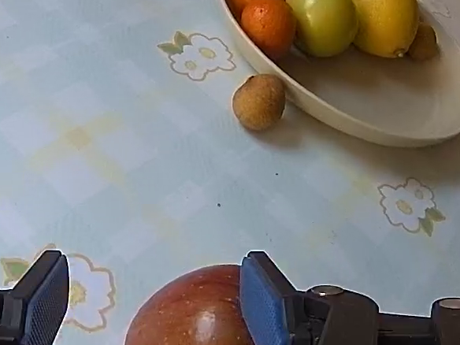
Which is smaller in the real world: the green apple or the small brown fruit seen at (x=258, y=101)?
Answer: small brown fruit
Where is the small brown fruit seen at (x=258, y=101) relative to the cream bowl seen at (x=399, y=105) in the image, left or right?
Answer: left
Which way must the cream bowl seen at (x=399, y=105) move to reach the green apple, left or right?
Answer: left
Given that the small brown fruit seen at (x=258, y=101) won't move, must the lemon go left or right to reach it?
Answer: left
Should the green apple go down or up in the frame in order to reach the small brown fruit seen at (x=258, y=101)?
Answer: down
